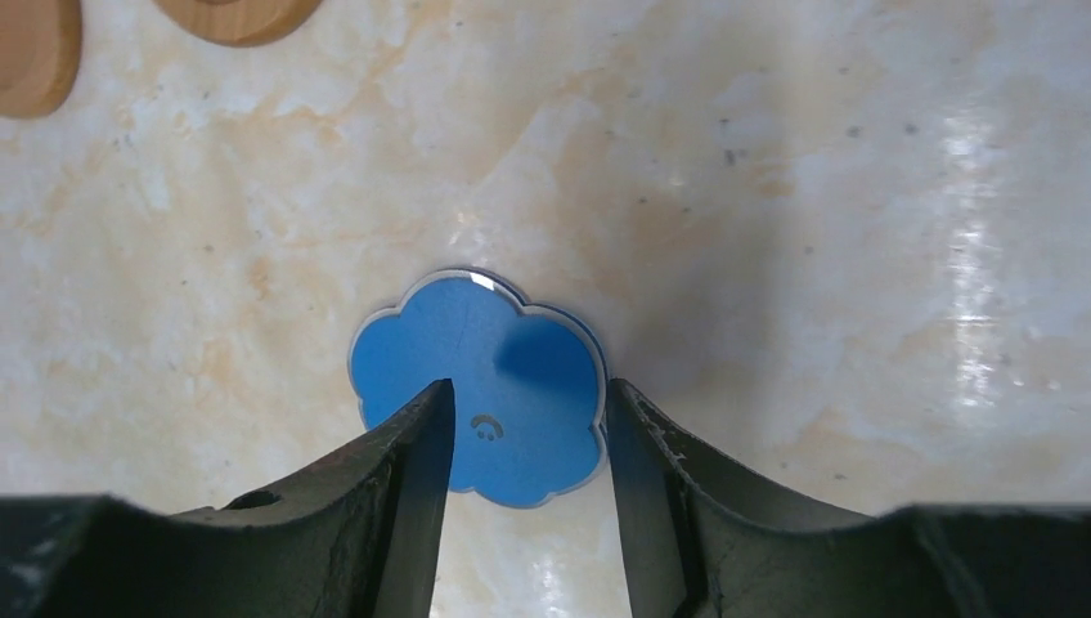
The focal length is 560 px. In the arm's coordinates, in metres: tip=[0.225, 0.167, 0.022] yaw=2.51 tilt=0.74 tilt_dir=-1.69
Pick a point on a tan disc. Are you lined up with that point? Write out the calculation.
Tan disc: pixel (46, 50)
Where the gripper would land if it went straight down: (546, 377)
Offset right in the picture: about -0.187 m
Offset up in the picture: about 0.098 m
Picture right, in the arm's axes = (cos(yaw), sin(yaw)) = (cos(2.51), sin(2.51)) = (-0.807, 0.590)
Picture up, in the arm's axes = (-sin(yaw), cos(yaw)) = (-0.590, -0.807)
Move = offset right * picture right + offset up * picture up = -0.187 * (-0.807, 0.590) + 0.098 * (-0.590, -0.807) = (0.093, -0.189) m
Goal = tip + move = (0.225, 0.167) + (0.093, -0.189) = (0.318, -0.022) m
Distance to move = sqrt(0.093^2 + (-0.189)^2) = 0.211 m
Lined up (within 0.02 m)? 0.211 >= 0.02, so no
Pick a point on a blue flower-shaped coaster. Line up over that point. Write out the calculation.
Blue flower-shaped coaster: pixel (463, 334)
Where the gripper would land if it went straight down: (546, 377)
Offset right in the picture: about -0.026 m
Offset up in the picture: about 0.011 m
Picture right, in the arm's axes = (cos(yaw), sin(yaw)) = (cos(2.51), sin(2.51)) = (-0.807, 0.590)
Picture up, in the arm's axes = (-sin(yaw), cos(yaw)) = (-0.590, -0.807)
Move = offset right * picture right + offset up * picture up = -0.026 * (-0.807, 0.590) + 0.011 * (-0.590, -0.807) = (0.014, -0.024) m
Goal = tip + move = (0.225, 0.167) + (0.014, -0.024) = (0.239, 0.143) m
Distance to move = sqrt(0.014^2 + (-0.024)^2) = 0.028 m
Lined up before moving (within 0.02 m)? 0.028 >= 0.02, so no
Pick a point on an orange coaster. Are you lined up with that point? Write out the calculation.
Orange coaster: pixel (214, 26)
Where the gripper would land if it went straight down: (546, 377)
Offset right in the picture: about -0.103 m
Offset up in the picture: about 0.099 m
Picture right, in the arm's axes = (cos(yaw), sin(yaw)) = (cos(2.51), sin(2.51)) = (-0.807, 0.590)
Picture up, in the arm's axes = (-sin(yaw), cos(yaw)) = (-0.590, -0.807)
Move = offset right * picture right + offset up * picture up = -0.103 * (-0.807, 0.590) + 0.099 * (-0.590, -0.807) = (0.025, -0.141) m
Goal = tip + move = (0.225, 0.167) + (0.025, -0.141) = (0.250, 0.026) m
Distance to move = sqrt(0.025^2 + (-0.141)^2) = 0.143 m
Lined up (within 0.02 m)? 0.143 >= 0.02, so no
